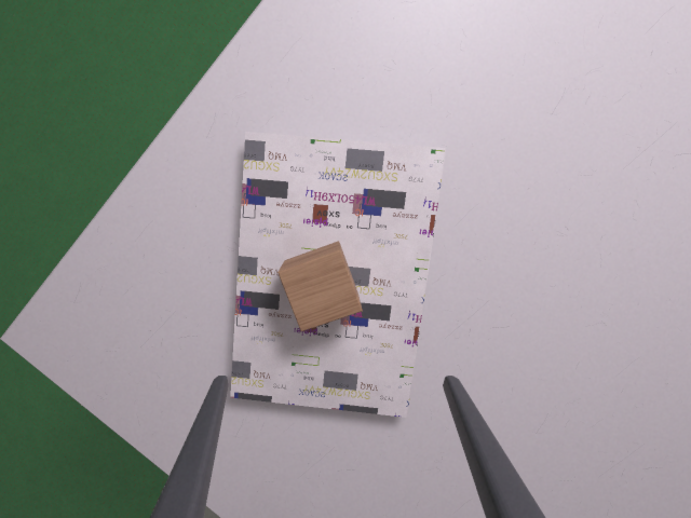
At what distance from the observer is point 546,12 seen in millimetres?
326

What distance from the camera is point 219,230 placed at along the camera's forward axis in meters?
0.346

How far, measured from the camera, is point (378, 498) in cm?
39.8

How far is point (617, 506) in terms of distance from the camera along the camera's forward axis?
40.5 cm

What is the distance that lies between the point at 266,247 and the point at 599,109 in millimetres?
277

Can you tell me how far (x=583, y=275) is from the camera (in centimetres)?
36.4

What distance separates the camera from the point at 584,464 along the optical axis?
0.397m

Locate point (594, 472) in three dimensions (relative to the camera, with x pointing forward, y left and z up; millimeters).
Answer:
(398, -219, -190)

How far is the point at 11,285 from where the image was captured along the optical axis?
4.209 feet

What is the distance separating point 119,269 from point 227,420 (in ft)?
0.553

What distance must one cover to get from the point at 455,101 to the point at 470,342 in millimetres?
198

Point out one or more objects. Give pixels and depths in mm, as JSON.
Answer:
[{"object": "book", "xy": [379, 254], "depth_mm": 335}, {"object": "cube", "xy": [320, 286], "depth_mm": 291}]

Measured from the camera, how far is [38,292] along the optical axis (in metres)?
0.350

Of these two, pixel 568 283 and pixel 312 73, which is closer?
pixel 312 73

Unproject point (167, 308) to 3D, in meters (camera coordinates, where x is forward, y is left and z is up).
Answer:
(0.356, 0.158, -0.044)

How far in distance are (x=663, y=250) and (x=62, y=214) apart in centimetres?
146.2
